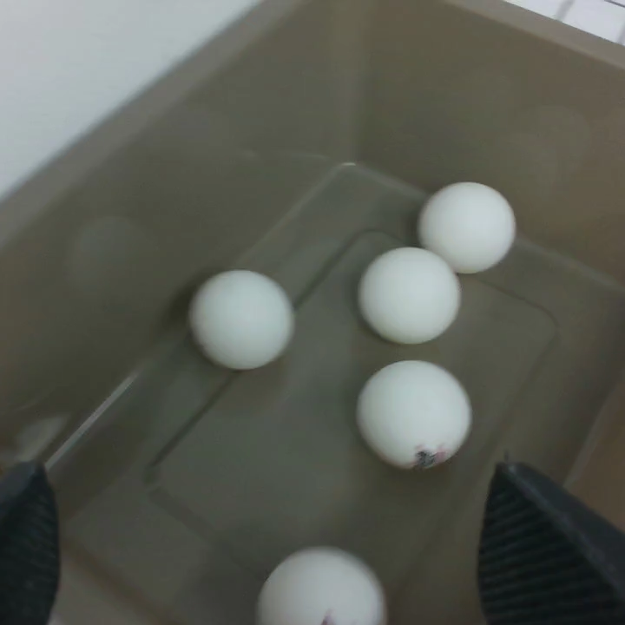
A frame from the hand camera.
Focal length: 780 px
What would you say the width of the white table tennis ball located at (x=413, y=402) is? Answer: Roughly 3.9 cm
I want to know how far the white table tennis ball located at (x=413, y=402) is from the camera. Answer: Roughly 26.7 cm
